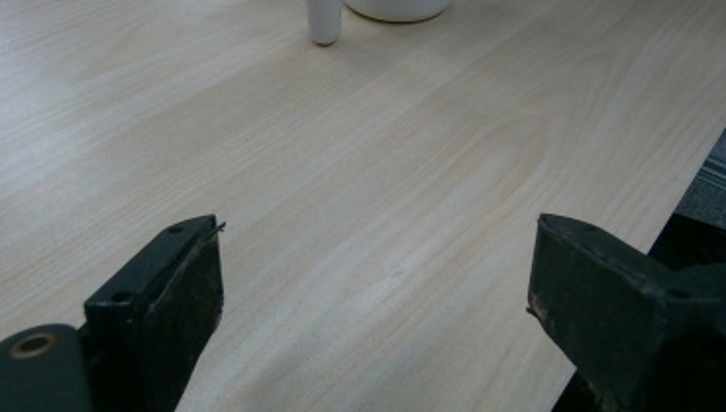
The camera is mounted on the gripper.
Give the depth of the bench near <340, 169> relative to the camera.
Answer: 174 millimeters
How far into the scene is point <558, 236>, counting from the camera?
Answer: 90 millimeters
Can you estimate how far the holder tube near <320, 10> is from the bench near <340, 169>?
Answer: 92 millimeters
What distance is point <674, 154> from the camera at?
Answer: 189 millimeters
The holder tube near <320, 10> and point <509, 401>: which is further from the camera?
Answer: the holder tube near <320, 10>
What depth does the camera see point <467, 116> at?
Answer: 199 millimeters
